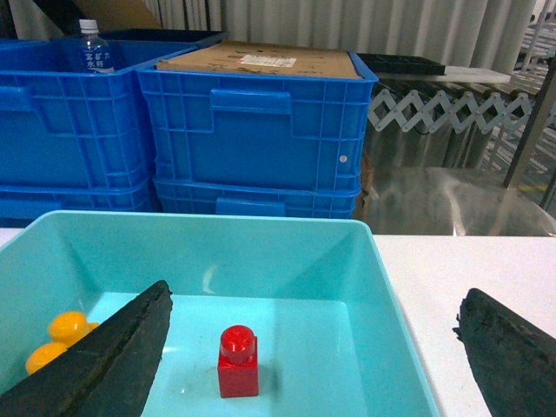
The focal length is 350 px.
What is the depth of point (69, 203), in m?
0.504
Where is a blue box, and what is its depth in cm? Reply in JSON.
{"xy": [304, 281], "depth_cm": 37.6}
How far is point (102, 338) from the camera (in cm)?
7.4
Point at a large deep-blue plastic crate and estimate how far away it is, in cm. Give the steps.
Position in the image: (234, 129)
Edges: (154, 134), (365, 121)
Span in pixels = √((365 − 154)² + (134 − 121)²) = 211 px
Physical span ≈ 29.6 cm
Depth = focal length × physical span ÷ span in pixels = 350 × 29.6 ÷ 211 = 49.1 cm
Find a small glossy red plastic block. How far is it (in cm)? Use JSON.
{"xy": [238, 358], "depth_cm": 26.8}
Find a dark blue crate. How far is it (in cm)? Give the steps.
Position in the image: (178, 195)
Edges: (157, 195), (354, 206)
Span in pixels = √((354 − 157)² + (206 − 195)²) = 197 px
Physical span ≈ 30.3 cm
Depth = focal length × physical span ÷ span in pixels = 350 × 30.3 ÷ 197 = 53.8 cm
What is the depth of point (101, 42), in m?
0.719
